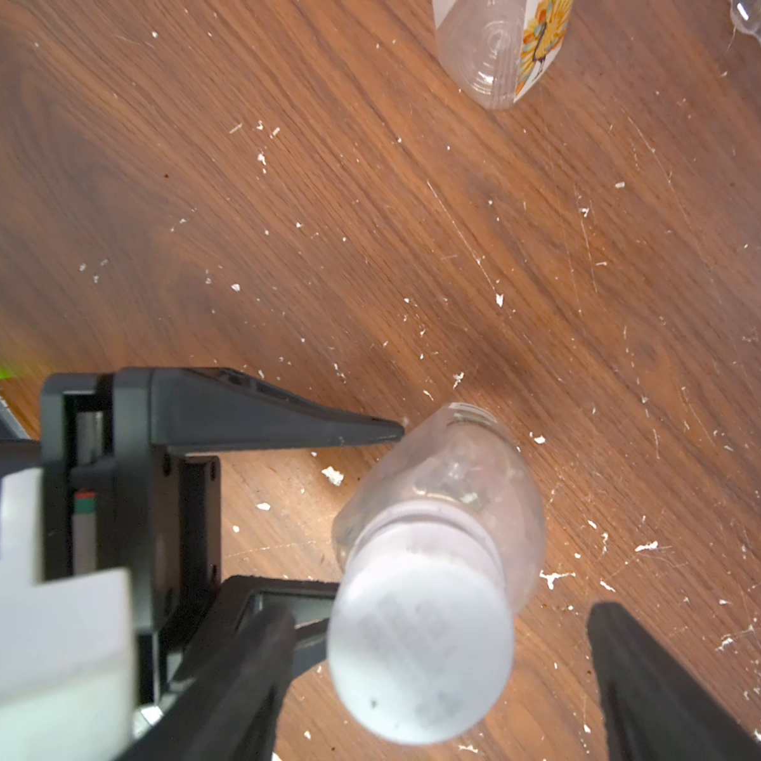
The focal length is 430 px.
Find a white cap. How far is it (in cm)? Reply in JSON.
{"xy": [425, 695], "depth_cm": 8.5}
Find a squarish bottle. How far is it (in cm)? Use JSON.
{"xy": [497, 38], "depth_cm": 20.6}
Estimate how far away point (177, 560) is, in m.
0.137
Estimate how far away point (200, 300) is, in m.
0.265
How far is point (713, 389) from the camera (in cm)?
24.6
